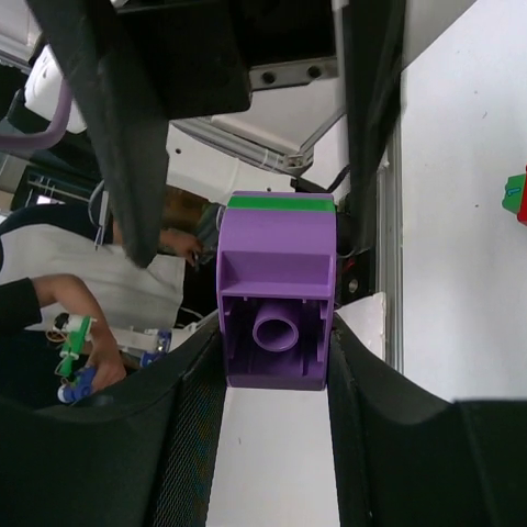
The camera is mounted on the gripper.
Q: narrower than 4.6 cm, the purple lego near (277, 251)?
A: Yes.
Q: What is the real-world size of the purple lego near (277, 251) at its longest? Reply in plain English.
A: The object referred to as the purple lego near (277, 251) is roughly 5.9 cm long.
